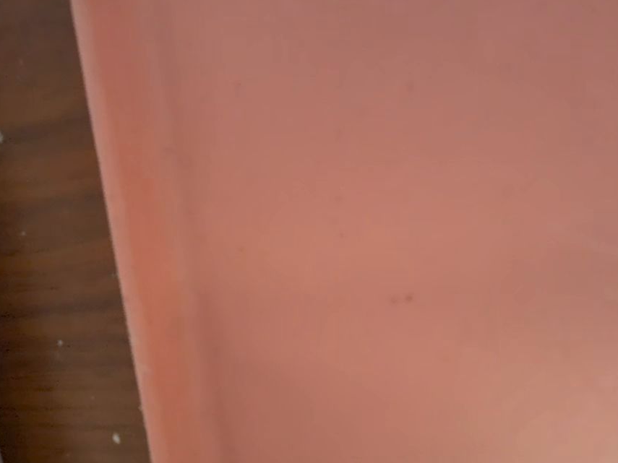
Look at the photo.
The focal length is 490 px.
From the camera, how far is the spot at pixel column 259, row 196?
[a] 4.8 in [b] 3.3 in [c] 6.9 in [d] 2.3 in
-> b
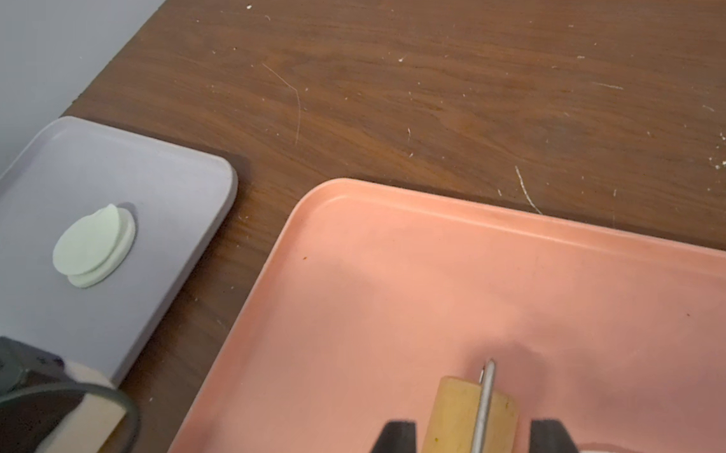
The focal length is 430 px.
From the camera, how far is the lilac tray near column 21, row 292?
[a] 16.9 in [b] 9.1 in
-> a
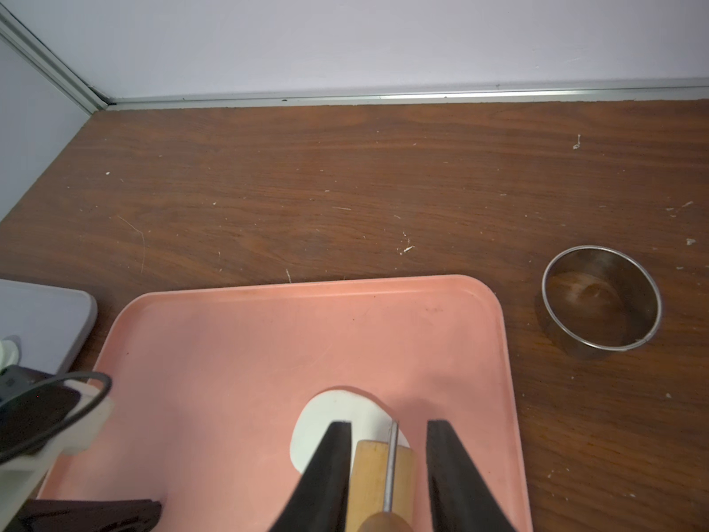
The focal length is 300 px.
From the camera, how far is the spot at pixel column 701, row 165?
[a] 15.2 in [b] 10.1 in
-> b
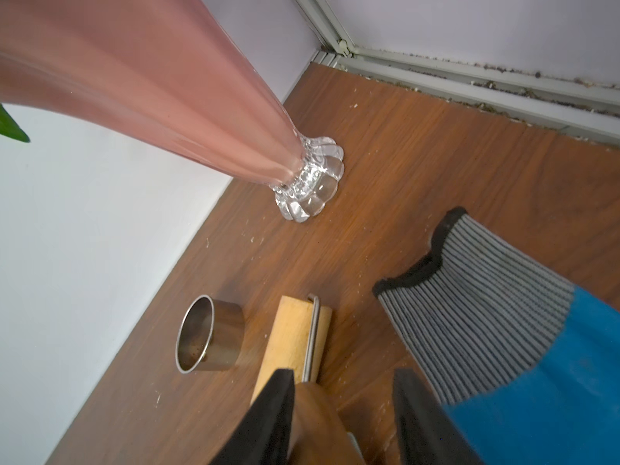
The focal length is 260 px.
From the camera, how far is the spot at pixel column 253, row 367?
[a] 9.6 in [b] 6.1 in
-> a
